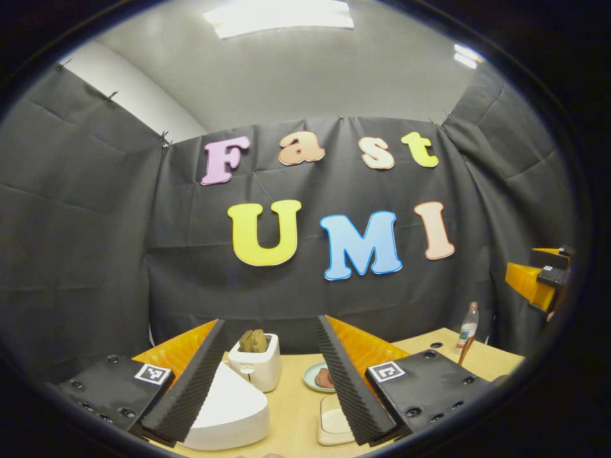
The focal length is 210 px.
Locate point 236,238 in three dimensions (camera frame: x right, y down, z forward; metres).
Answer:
(-0.318, 0.053, 0.901)

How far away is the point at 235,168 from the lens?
1.035 m

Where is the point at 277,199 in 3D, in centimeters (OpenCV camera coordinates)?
(-13.0, -16.1, 95.4)

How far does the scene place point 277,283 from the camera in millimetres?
849

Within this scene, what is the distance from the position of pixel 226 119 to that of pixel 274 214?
2.490 m

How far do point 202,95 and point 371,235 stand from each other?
2.727m

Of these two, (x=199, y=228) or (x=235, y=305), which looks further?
(x=199, y=228)

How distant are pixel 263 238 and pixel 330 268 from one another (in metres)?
0.338

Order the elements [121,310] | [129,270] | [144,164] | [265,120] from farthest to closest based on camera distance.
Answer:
[265,120] → [144,164] → [129,270] → [121,310]

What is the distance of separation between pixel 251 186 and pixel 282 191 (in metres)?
0.176

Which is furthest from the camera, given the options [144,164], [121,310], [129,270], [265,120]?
[265,120]

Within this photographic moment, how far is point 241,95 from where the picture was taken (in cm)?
197.3

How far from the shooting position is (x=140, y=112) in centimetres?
123.5

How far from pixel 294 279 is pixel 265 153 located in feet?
2.536

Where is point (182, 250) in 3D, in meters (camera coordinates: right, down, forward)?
(-0.627, 0.128, 0.907)

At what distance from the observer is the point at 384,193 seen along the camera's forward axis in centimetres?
89.3

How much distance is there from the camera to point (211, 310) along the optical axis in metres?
0.826

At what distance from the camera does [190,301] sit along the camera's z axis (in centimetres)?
83.6

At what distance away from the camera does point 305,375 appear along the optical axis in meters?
0.525

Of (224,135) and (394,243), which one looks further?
(224,135)

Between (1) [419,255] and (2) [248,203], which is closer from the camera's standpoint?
(1) [419,255]

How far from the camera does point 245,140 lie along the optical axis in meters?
1.075

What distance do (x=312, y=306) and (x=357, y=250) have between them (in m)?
0.326
